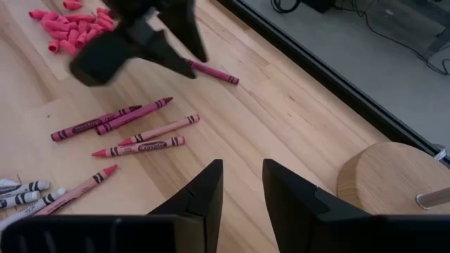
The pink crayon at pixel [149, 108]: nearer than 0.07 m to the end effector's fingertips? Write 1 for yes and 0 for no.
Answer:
0
